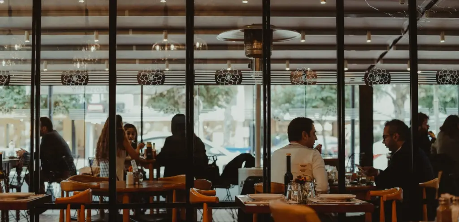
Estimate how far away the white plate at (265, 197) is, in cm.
414.1
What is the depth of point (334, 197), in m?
4.08
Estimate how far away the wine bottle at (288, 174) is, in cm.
421.1
